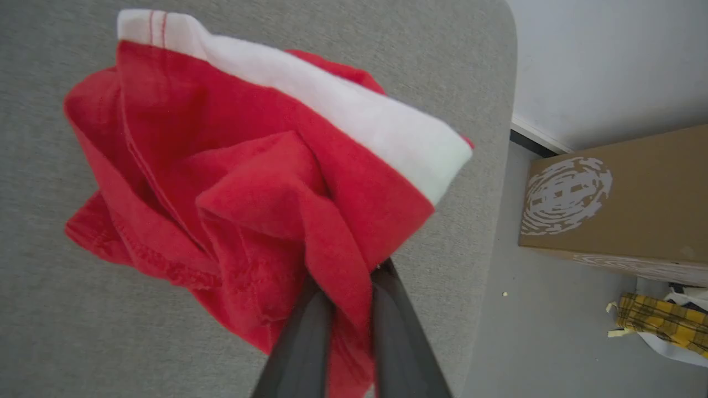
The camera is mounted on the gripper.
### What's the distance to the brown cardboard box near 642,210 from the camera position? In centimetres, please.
Roughly 49.7 cm.

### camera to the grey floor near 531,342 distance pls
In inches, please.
Roughly 28.2 in.

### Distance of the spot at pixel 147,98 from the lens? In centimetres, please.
Roughly 11.3 cm.

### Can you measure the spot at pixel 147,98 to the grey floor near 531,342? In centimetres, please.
Roughly 93.3 cm.

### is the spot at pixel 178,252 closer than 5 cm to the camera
No.

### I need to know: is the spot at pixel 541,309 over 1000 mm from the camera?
No.

